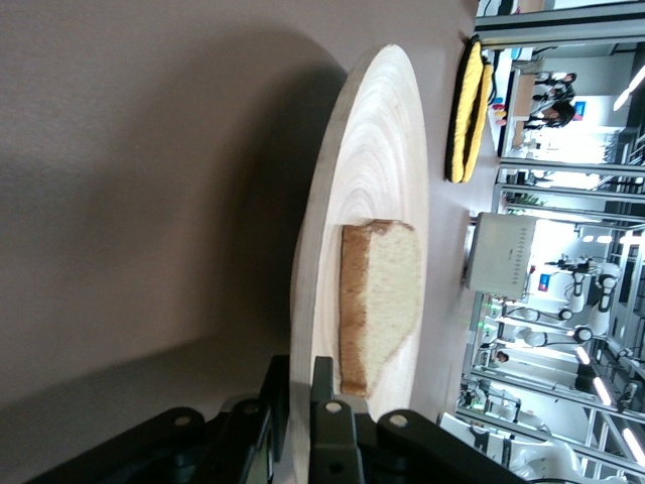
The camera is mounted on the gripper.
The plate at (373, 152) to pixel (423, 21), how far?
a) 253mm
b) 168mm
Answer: a)
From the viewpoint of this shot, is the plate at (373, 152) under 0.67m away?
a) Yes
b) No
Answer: a)
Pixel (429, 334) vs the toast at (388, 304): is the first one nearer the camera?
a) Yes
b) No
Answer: b)
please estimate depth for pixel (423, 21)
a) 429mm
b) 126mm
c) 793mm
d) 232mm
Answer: a)
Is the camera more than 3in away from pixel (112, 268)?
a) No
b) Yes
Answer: b)
